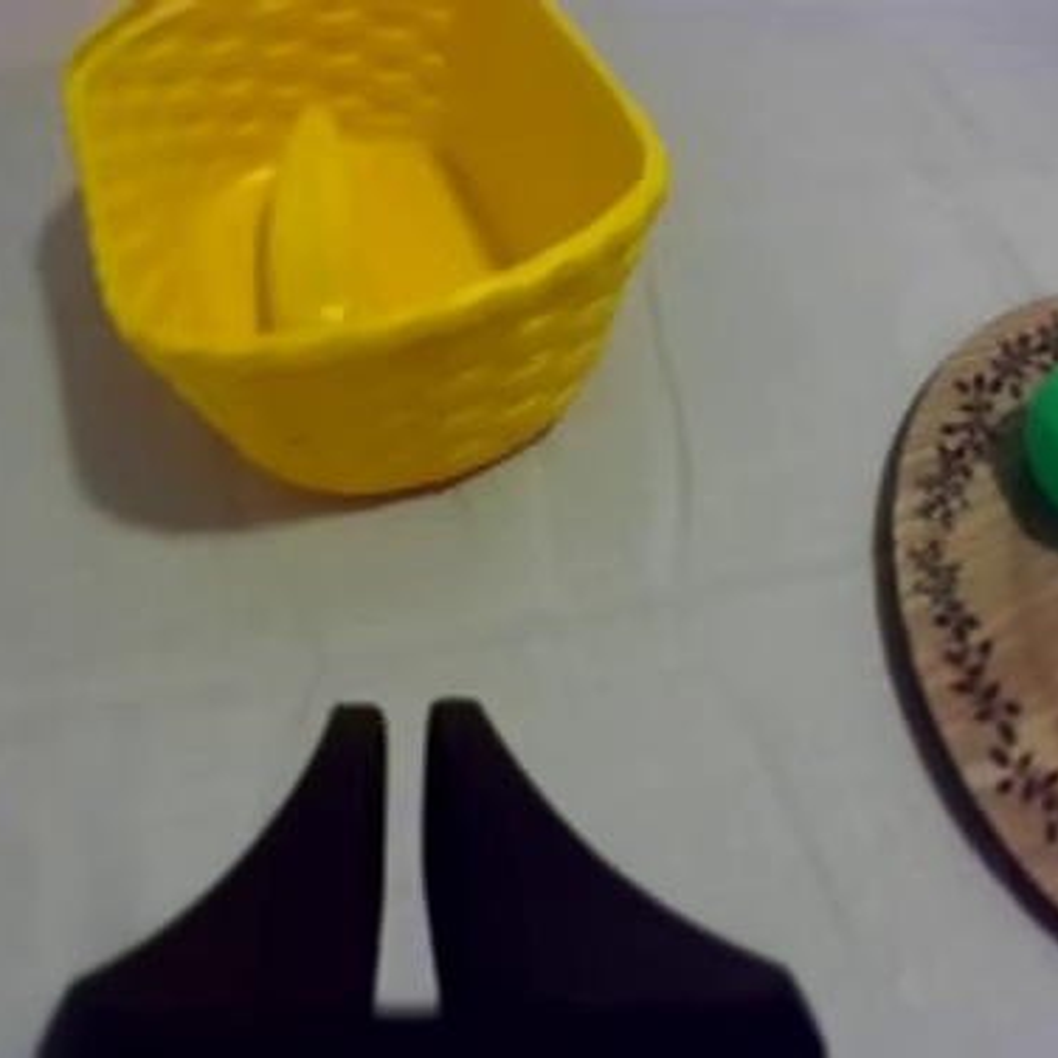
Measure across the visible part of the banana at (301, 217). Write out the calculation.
Actual size: about 3.9 cm
Edges: (269, 219), (354, 216)
Size in the image = sqrt((354 - 269)^2 + (219 - 216)^2) = 85 px
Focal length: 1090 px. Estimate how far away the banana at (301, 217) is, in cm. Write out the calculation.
Depth = focal length * actual size / size in the image = 1090 * 3.9 / 85 = 50.0 cm
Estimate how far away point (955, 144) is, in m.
0.505
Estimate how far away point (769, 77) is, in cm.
54.2
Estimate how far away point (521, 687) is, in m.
0.374
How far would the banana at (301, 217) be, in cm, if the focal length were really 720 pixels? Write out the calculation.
Depth = focal length * actual size / size in the image = 720 * 3.9 / 85 = 33.0 cm
